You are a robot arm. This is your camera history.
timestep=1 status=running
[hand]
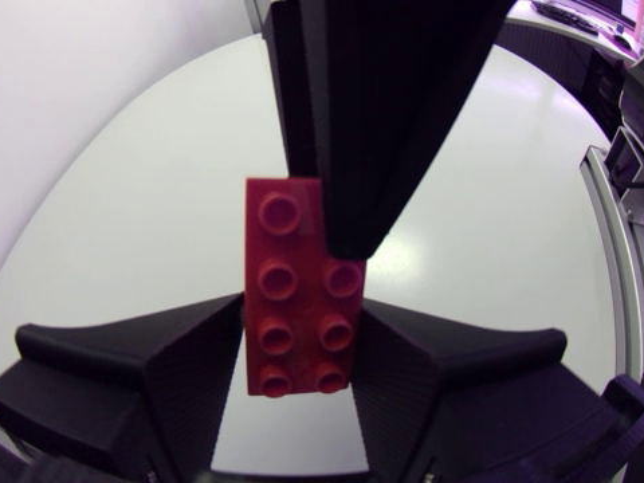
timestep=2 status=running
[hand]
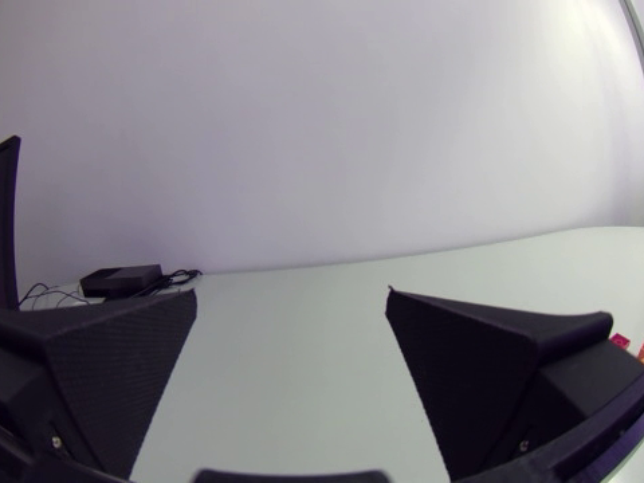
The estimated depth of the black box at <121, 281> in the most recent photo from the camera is 666 millimetres.
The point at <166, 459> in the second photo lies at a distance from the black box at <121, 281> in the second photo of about 591 millimetres.
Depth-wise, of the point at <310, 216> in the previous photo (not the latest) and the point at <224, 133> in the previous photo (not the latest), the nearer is the point at <310, 216> in the previous photo (not the latest).
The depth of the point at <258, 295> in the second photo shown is 647 millimetres.
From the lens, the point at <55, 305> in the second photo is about 611 millimetres away.
